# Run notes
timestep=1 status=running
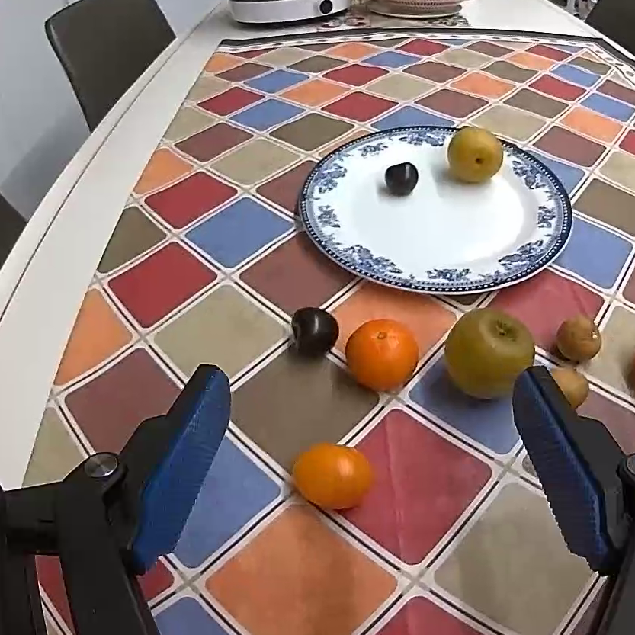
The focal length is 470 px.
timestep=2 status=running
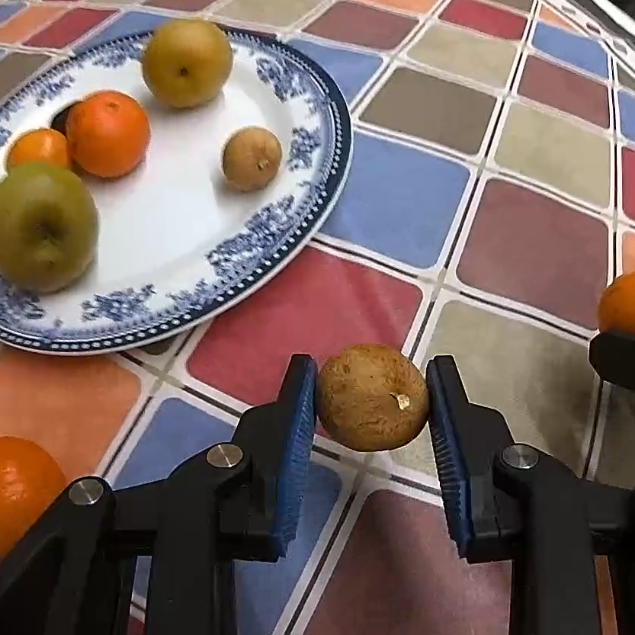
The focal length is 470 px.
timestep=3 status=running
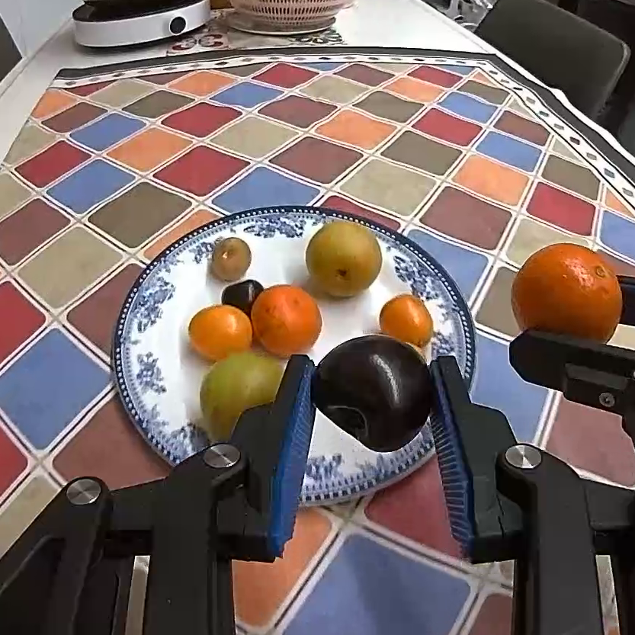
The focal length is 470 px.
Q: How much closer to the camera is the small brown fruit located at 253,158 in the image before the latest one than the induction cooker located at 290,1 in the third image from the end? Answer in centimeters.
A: 57.2
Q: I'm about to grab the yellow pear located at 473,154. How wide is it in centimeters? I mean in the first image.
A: 4.8
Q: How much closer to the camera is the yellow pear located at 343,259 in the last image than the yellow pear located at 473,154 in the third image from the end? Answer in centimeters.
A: 9.2
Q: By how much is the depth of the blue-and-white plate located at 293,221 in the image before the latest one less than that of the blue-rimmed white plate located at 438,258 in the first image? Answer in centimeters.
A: 15.3
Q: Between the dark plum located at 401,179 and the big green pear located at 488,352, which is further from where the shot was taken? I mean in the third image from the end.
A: dark plum
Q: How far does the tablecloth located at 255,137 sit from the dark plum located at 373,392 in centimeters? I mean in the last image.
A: 39.6
